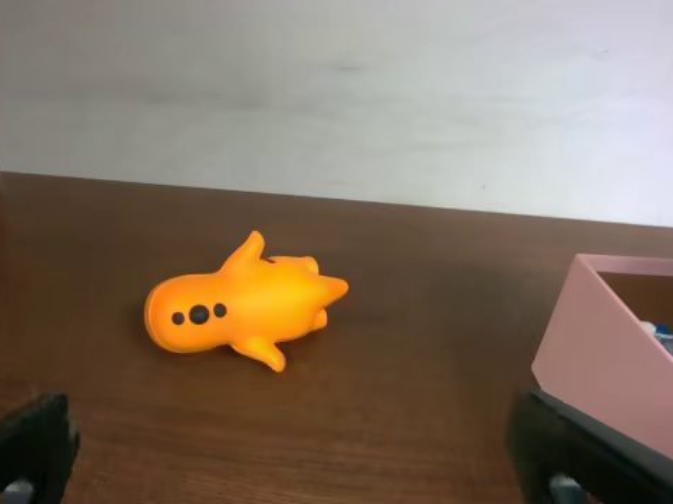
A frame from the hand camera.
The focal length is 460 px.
The surface at (x=232, y=221) further away than the surface at (x=105, y=420)? True or false?
True
The surface at (x=188, y=423) and the surface at (x=642, y=139): which one is nearer to the camera? Tell me briefly.
Should be the surface at (x=188, y=423).
What's the camera's distance to the surface at (x=635, y=345), in cm? Tell me briefly.
It's roughly 24.2 centimetres from the lens.
The surface at (x=129, y=472) or the surface at (x=383, y=331): which one is farther away from the camera? Tell me briefly.
My answer is the surface at (x=383, y=331).
what is distance between the surface at (x=635, y=345) and the surface at (x=129, y=472)
In cm, please. Tell me briefly.
28.1 centimetres or so.
